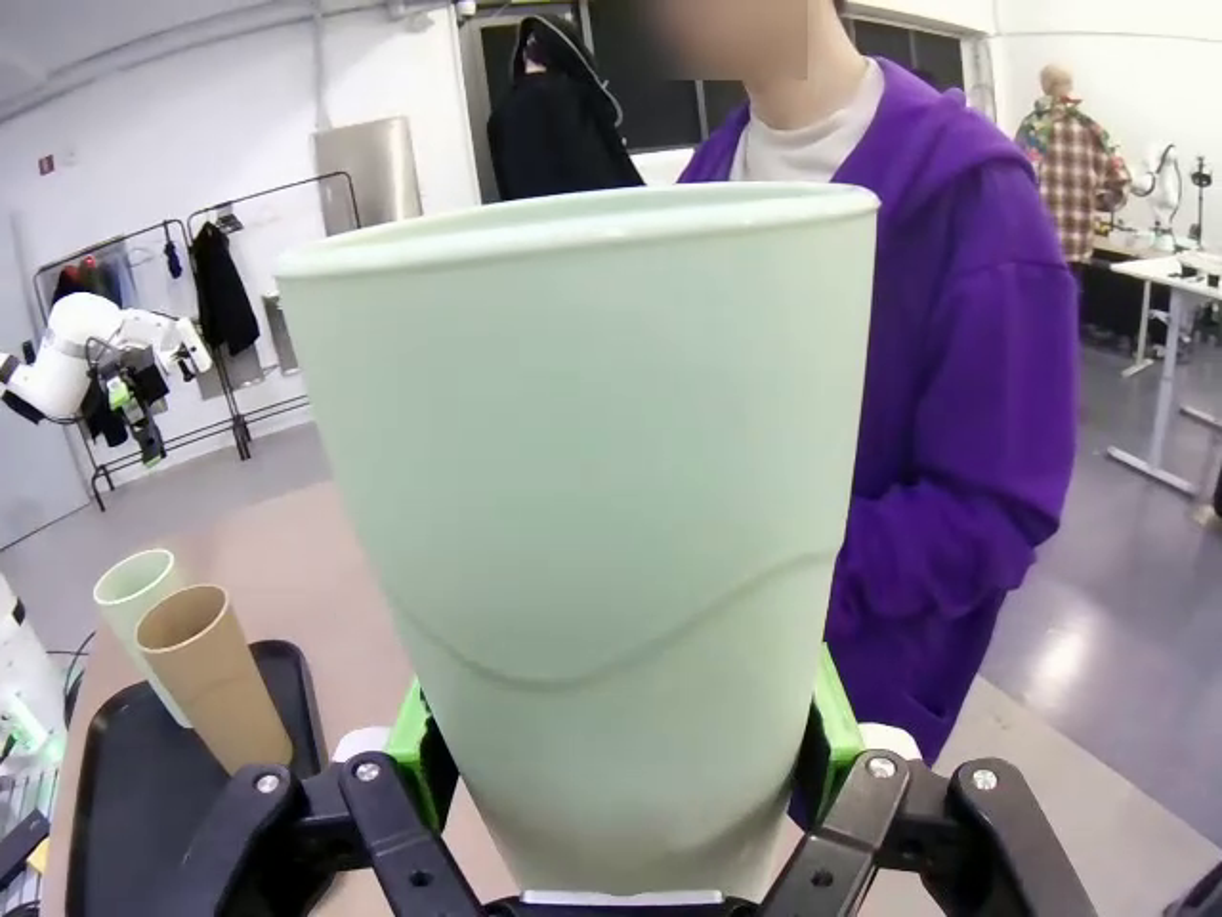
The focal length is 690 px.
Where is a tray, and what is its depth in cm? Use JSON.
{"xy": [96, 765], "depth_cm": 49.1}
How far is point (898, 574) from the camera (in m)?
0.503
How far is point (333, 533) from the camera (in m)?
0.870
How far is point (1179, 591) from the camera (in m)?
1.749
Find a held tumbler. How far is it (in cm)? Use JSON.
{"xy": [592, 497], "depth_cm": 6.7}
